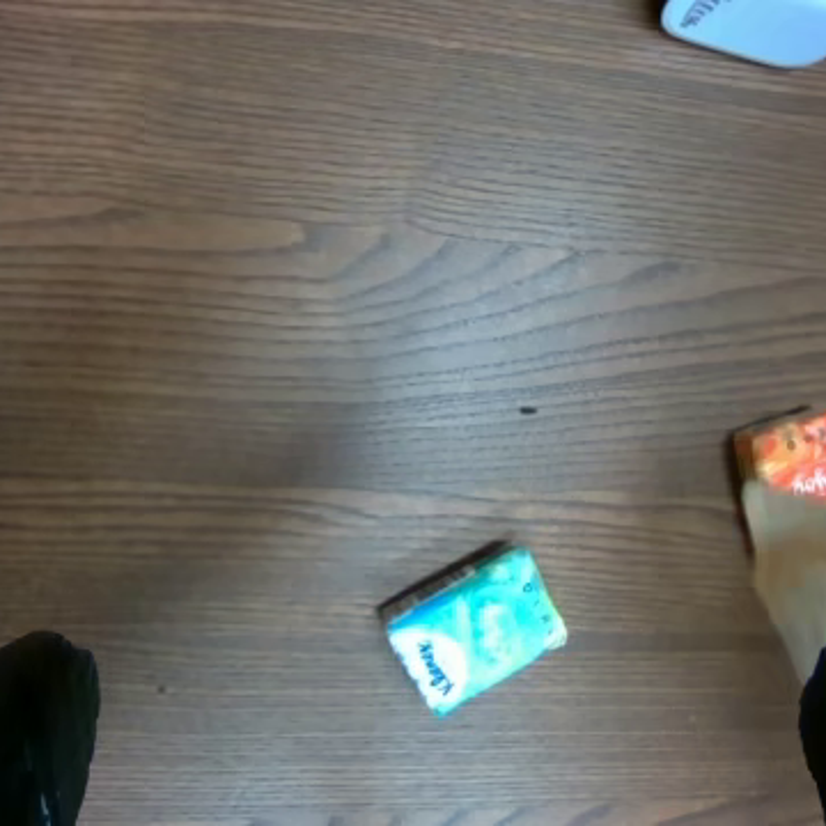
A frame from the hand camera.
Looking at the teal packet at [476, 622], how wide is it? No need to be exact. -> Roughly 3 in.
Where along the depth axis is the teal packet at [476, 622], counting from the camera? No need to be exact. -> Roughly 13 in.
